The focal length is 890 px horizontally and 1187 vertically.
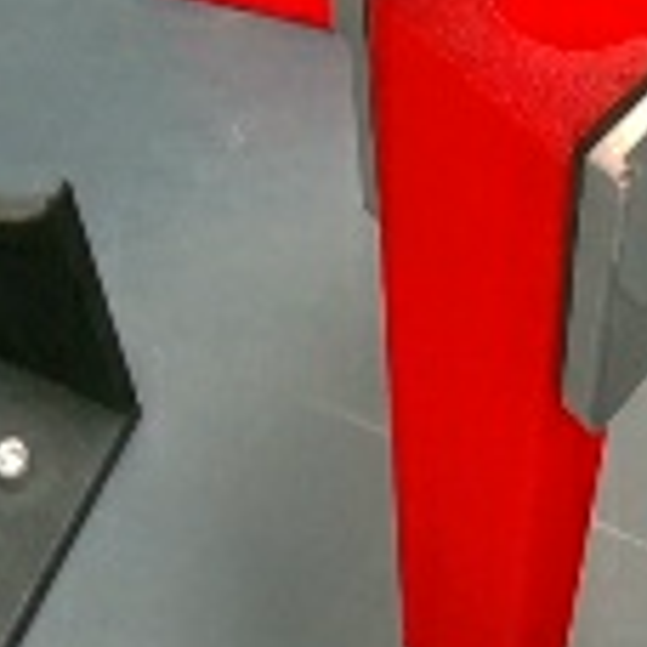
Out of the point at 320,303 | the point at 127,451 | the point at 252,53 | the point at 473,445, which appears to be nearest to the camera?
the point at 473,445

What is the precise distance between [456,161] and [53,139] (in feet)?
0.842

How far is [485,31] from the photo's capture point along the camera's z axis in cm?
13.2

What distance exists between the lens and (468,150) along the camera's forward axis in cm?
13.4

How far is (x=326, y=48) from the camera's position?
378mm

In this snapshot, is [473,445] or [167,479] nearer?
[473,445]

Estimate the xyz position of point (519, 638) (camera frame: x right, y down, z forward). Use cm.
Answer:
(4.4, 5.3, 19.1)

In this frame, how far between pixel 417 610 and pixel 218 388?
0.324ft

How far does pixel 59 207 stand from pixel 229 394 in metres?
0.078

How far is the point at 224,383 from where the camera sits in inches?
11.70

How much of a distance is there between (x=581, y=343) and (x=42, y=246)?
162 millimetres

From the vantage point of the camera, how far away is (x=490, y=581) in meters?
0.187

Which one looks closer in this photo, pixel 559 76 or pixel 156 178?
pixel 559 76

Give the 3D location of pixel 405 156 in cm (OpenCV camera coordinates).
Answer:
(1.4, -2.0, 14.7)

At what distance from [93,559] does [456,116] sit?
178 mm

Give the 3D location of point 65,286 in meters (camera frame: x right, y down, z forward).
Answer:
(-0.069, -0.007, 0.255)

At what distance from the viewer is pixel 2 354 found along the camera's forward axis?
0.296 m

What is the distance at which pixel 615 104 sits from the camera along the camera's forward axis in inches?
4.70

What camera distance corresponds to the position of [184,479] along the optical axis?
0.919ft

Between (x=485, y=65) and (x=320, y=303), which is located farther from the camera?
(x=320, y=303)

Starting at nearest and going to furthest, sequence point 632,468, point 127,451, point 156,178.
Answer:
point 632,468 < point 127,451 < point 156,178

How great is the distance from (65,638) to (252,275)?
0.365ft

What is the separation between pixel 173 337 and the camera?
30.9cm
